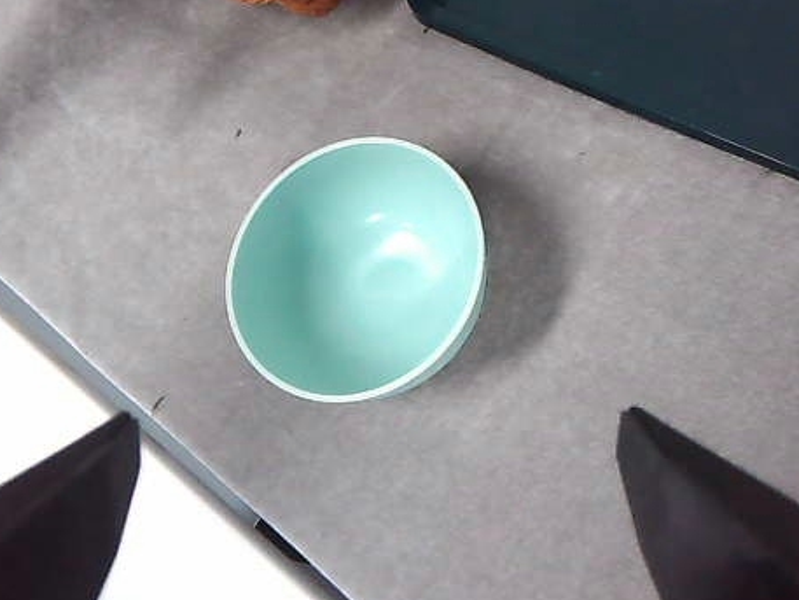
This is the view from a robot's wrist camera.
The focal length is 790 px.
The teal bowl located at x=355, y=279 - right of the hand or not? no
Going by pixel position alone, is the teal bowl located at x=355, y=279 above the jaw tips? yes
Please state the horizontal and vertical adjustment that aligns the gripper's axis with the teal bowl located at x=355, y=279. left 1.2 centimetres, down 8.5 centimetres
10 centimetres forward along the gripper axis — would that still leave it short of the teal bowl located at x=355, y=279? yes
